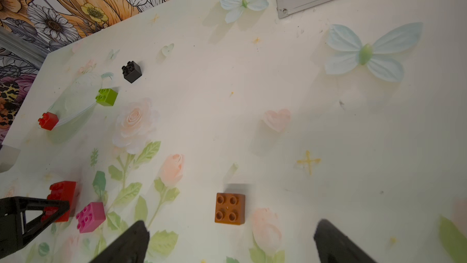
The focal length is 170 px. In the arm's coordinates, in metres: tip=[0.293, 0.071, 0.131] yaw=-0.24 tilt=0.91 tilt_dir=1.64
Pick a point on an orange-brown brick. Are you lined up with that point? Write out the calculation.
Orange-brown brick: at (231, 202)
Going straight down, the gripper lands at: (271, 214)
Offset right in the image ≈ -0.042 m
Offset up in the image ≈ 0.012 m
Image right, in the arm's axes = (cos(yaw), sin(yaw)) = (cos(-0.24), sin(-0.24)) = (0.971, -0.238)
Image up, in the arm's axes = (-sin(yaw), cos(yaw)) = (0.238, 0.971)
Move = offset right · image right + offset up · image up = -0.042 · (0.971, -0.238) + 0.012 · (0.238, 0.971) = (-0.038, 0.022) m
New position = tip + move = (0.293, 0.071) + (-0.038, 0.022) = (0.255, 0.093) m
Distance to move = √((-0.038)² + 0.022²) = 0.044 m
Lined up (within 0.02 m)? 0.044 ≥ 0.02, so no
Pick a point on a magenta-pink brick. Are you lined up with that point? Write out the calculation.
Magenta-pink brick: at (90, 217)
Going straight down, the gripper lands at: (271, 214)
Offset right in the image ≈ -0.280 m
Offset up in the image ≈ -0.011 m
Image right, in the arm's axes = (cos(yaw), sin(yaw)) = (cos(-0.24), sin(-0.24)) = (0.971, -0.238)
Image up, in the arm's axes = (-sin(yaw), cos(yaw)) = (0.238, 0.971)
Move = offset right · image right + offset up · image up = -0.280 · (0.971, -0.238) + (-0.011) · (0.238, 0.971) = (-0.274, 0.056) m
New position = tip + move = (0.293, 0.071) + (-0.274, 0.056) = (0.019, 0.127) m
Distance to move = √((-0.274)² + 0.056²) = 0.280 m
Lined up (within 0.02 m)? 0.280 ≥ 0.02, so no
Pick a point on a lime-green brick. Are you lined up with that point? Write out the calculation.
Lime-green brick: at (107, 95)
Going straight down, the gripper lands at: (271, 214)
Offset right in the image ≈ -0.338 m
Offset up in the image ≈ 0.214 m
Image right, in the arm's axes = (cos(yaw), sin(yaw)) = (cos(-0.24), sin(-0.24)) = (0.971, -0.238)
Image up, in the arm's axes = (-sin(yaw), cos(yaw)) = (0.238, 0.971)
Move = offset right · image right + offset up · image up = -0.338 · (0.971, -0.238) + 0.214 · (0.238, 0.971) = (-0.277, 0.288) m
New position = tip + move = (0.293, 0.071) + (-0.277, 0.288) = (0.016, 0.359) m
Distance to move = √((-0.277)² + 0.288²) = 0.400 m
Lined up (within 0.02 m)? 0.400 ≥ 0.02, so no
